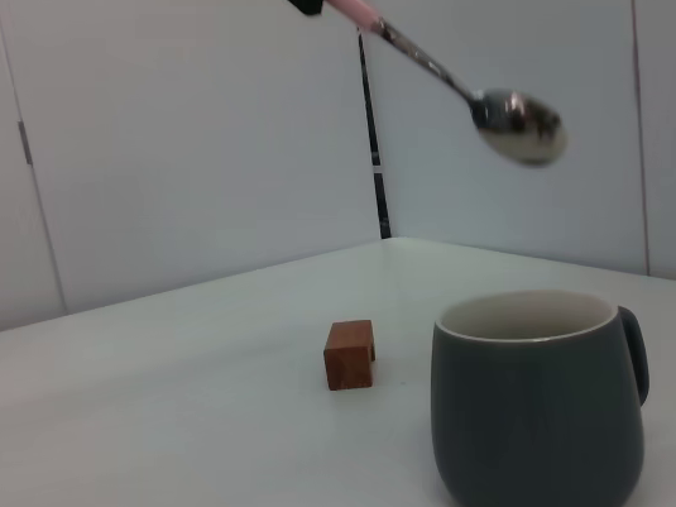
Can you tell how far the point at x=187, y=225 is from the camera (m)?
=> ~0.899 m
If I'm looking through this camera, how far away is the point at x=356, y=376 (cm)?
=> ~50.9 cm
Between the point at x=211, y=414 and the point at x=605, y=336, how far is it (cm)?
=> ~27.8 cm
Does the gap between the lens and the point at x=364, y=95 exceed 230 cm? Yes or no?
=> no
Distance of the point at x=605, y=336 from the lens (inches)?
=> ~12.4 in
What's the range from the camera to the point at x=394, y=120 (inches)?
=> ~38.0 in
